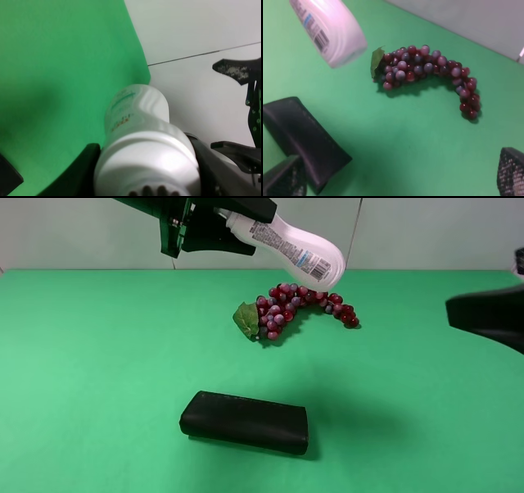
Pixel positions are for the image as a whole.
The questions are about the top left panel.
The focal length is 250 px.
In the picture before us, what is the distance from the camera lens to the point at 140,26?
2.341 feet

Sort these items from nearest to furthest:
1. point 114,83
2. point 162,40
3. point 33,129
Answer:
point 33,129, point 114,83, point 162,40

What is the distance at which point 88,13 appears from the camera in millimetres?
527

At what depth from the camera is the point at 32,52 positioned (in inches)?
15.61

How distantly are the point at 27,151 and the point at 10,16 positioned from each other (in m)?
0.201

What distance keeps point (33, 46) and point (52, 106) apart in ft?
0.336

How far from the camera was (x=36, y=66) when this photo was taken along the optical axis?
40.1cm

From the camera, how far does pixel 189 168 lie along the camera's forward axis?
92 mm

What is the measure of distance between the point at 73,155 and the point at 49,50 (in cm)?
19.0

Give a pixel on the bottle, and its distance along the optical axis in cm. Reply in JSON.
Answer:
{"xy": [142, 159], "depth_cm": 8.9}

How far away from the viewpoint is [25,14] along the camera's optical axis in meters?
0.394

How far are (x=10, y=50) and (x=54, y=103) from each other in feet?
0.357

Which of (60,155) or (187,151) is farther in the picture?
(60,155)

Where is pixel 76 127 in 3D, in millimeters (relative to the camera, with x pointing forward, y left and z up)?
(463, 101, -57)

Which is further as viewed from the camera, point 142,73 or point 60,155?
point 142,73

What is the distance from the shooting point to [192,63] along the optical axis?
29.68 inches

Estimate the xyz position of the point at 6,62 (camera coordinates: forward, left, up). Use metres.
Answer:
(0.359, 0.177, 0.049)

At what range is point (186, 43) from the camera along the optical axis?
722mm
